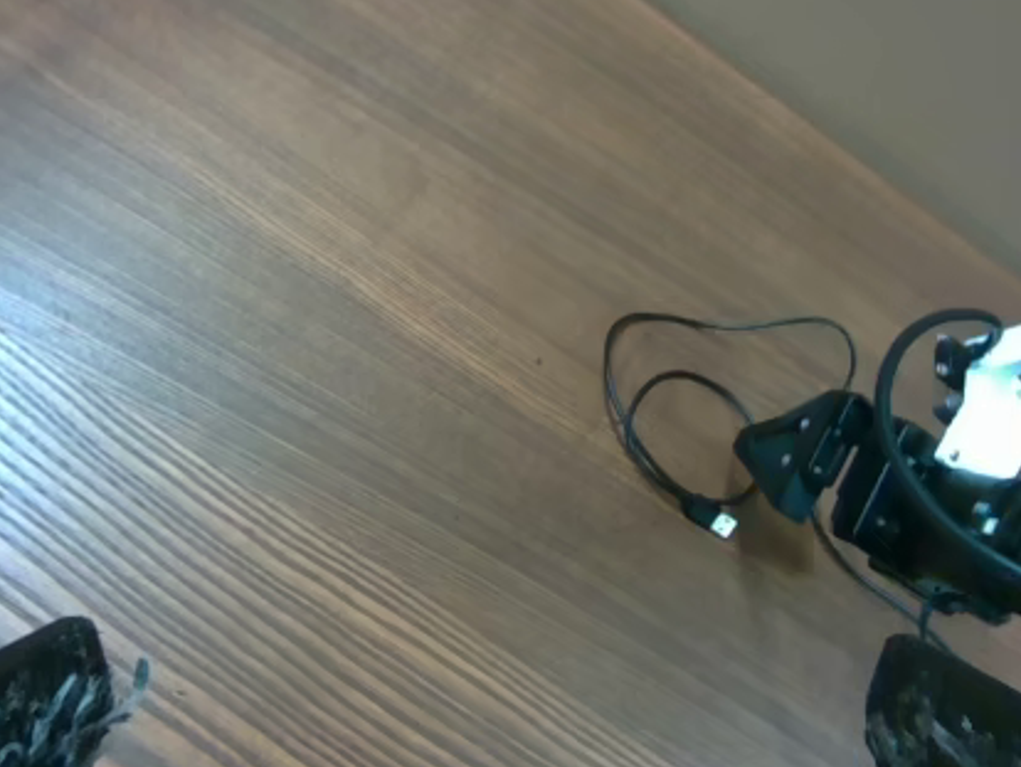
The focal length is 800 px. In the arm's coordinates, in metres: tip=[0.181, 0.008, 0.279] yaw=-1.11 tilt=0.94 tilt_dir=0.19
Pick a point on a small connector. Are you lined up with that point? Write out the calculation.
Small connector: pixel (704, 511)
Spot straight below the gripper: (259, 727)
Gap right in the picture ≈ 0.239 m
Gap up in the picture ≈ 0.122 m
Picture right, in the arm's axes = (cos(yaw), sin(yaw)) = (cos(-1.11), sin(-1.11)) = (0.445, -0.896)
Picture up, in the arm's axes = (-sin(yaw), cos(yaw)) = (0.896, 0.445)
Move = gap right × picture right + gap up × picture up = 0.239 × (0.445, -0.896) + 0.122 × (0.896, 0.445) = (0.216, -0.160) m
New position = tip + move = (0.181, 0.008) + (0.216, -0.160) = (0.397, -0.152) m
Length of the move = √(0.216² + (-0.160)²) = 0.269 m
Lined up (within 0.02 m)? 0.269 ≥ 0.02, so no
